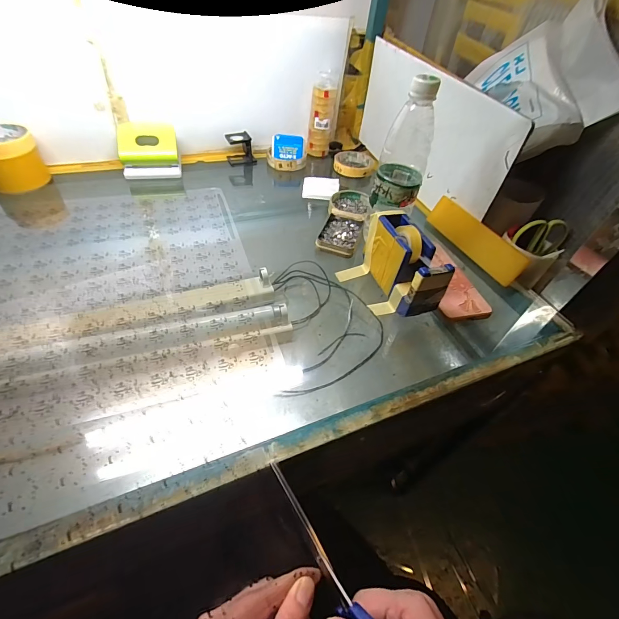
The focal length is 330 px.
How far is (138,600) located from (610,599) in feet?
4.589

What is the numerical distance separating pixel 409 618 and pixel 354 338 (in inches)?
16.90

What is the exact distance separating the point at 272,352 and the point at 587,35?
0.593 meters

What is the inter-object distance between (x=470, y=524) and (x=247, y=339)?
1.004 metres

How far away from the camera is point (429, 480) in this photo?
1.018 m

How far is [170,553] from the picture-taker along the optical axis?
495mm

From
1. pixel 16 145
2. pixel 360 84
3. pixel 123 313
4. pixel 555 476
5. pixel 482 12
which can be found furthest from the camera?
pixel 555 476

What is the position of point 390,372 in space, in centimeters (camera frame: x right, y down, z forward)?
(14.1, 10.9, 57.7)

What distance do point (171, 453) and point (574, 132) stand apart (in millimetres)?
653

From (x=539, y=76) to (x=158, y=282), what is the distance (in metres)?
0.615

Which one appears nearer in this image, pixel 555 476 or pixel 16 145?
pixel 16 145

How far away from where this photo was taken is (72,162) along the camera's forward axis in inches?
24.65

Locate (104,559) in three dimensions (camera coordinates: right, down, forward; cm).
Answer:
(-27.6, 33.7, 44.7)

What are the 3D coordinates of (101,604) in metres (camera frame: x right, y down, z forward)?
(-0.270, 0.383, 0.431)

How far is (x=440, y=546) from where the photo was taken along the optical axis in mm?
948

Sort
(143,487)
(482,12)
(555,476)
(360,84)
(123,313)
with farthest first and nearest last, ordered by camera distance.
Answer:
(555,476) > (360,84) > (482,12) > (123,313) > (143,487)

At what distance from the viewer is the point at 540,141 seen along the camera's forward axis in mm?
490

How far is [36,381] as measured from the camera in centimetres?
32.7

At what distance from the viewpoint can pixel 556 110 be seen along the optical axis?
1.488 feet

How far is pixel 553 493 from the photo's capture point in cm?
125.0

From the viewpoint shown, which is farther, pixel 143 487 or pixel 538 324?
pixel 538 324

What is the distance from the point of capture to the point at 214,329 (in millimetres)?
390

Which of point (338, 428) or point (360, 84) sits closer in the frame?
point (338, 428)
